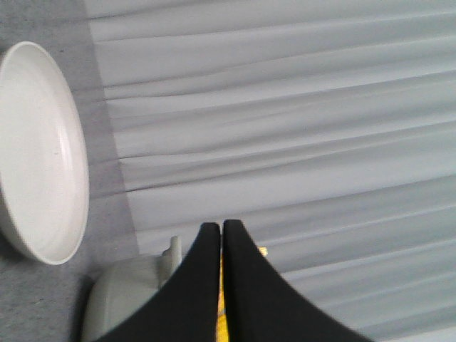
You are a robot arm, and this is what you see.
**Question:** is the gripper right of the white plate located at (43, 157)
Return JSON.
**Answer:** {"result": true}

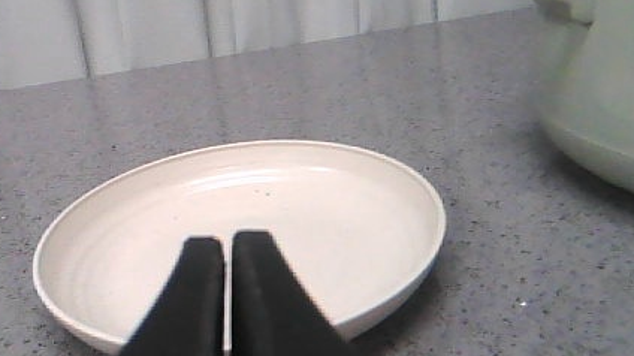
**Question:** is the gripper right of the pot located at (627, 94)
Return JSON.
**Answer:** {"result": false}

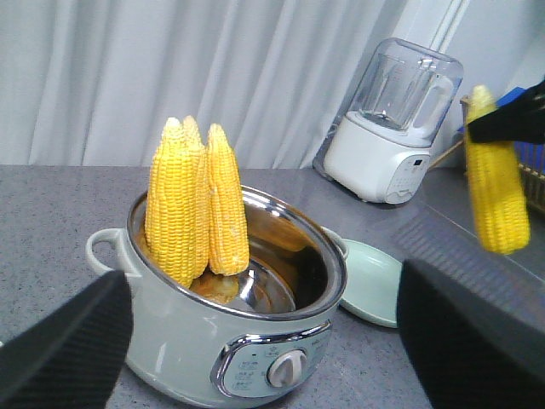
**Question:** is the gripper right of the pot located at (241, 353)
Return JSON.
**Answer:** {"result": true}

